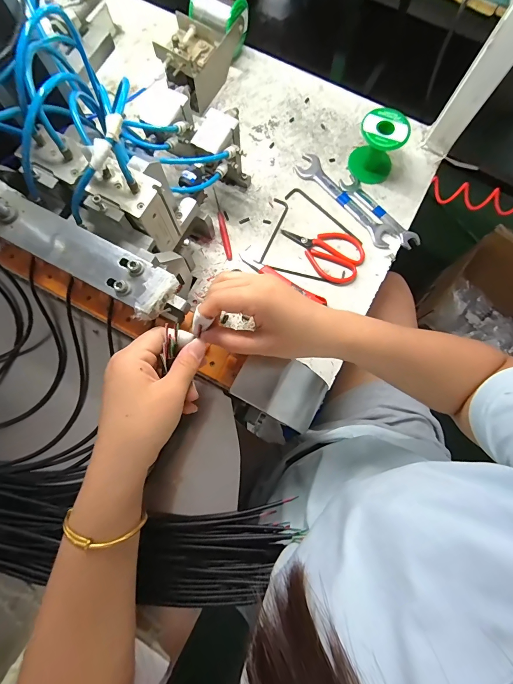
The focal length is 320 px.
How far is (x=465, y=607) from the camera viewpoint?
16.5cm

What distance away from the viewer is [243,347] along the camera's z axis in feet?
0.87

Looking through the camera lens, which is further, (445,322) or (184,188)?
(445,322)

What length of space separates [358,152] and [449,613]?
571 millimetres

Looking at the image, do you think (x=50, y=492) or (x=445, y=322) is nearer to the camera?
(x=50, y=492)

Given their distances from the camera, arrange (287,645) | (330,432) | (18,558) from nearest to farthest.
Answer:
(287,645), (18,558), (330,432)

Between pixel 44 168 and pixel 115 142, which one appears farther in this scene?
pixel 44 168

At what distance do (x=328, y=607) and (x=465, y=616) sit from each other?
76 mm

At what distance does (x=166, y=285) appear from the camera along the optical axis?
259 mm

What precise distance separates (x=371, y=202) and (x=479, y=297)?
2.671ft

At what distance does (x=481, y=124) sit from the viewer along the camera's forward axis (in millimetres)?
1230

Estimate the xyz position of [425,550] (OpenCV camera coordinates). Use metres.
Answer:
(0.103, 0.127, 0.195)

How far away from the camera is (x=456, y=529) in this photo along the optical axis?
0.634 feet

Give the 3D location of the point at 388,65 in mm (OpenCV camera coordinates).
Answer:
(472, -985, 1139)

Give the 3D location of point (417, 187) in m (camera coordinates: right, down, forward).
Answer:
(0.261, -0.250, 0.518)

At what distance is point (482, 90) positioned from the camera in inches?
16.47

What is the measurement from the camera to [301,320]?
0.830ft

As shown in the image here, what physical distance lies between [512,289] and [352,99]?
827 millimetres

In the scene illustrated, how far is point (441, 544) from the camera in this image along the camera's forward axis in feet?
0.63

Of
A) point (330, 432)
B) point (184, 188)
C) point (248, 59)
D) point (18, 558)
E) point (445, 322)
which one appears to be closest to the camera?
point (18, 558)

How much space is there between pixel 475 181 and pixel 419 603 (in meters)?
1.41

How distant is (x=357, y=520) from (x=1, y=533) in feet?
1.04

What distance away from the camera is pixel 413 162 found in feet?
1.72
